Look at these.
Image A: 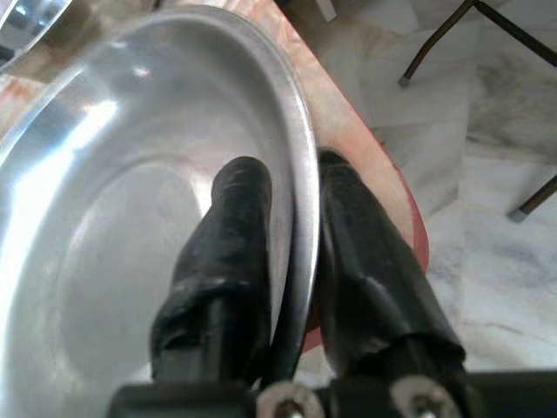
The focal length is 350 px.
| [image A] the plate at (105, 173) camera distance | 177 mm |
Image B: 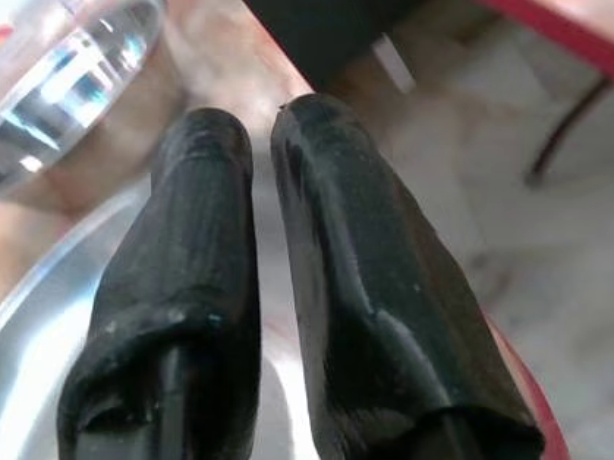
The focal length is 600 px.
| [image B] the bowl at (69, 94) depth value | 306 mm |
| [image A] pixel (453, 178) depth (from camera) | 827 mm |
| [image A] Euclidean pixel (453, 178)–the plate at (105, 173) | 825 mm |
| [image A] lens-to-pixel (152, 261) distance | 140 mm |
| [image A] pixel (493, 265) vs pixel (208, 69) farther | Pixel (493, 265) |
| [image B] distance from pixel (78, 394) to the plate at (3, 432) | 173 mm |
